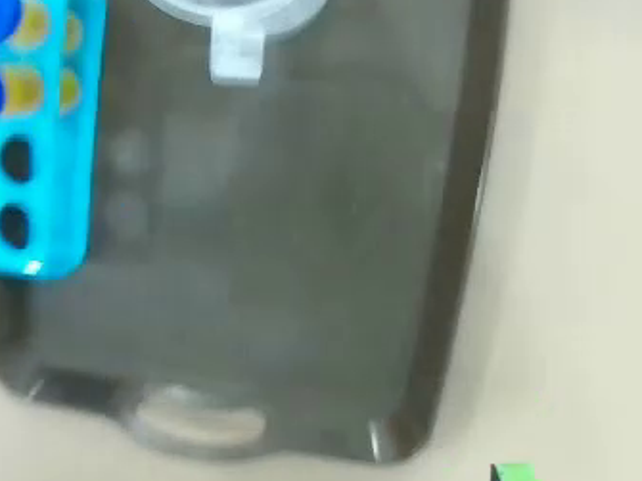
I'd like the distance from the camera to the spot at pixel (253, 313).
[A] 42 cm
[B] 92 cm
[C] 19 cm
-> [A]
Quick one: depth of the spot at pixel (23, 186)?
[A] 35 cm
[B] 95 cm
[C] 22 cm
[D] 58 cm
-> [A]
What depth would a depth sensor at the camera report for the spot at pixel (351, 68)?
[A] 39 cm
[B] 83 cm
[C] 176 cm
-> [A]
